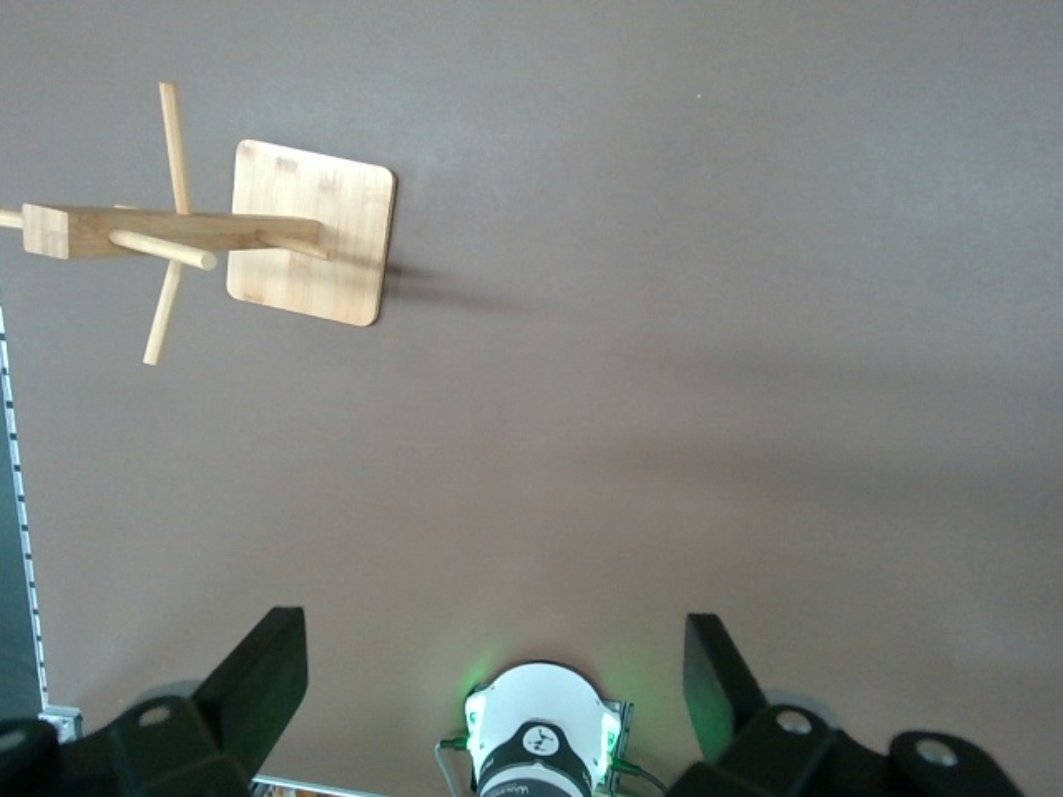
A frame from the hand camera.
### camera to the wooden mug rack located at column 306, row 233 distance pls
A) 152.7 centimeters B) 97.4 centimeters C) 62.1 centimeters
C) 62.1 centimeters

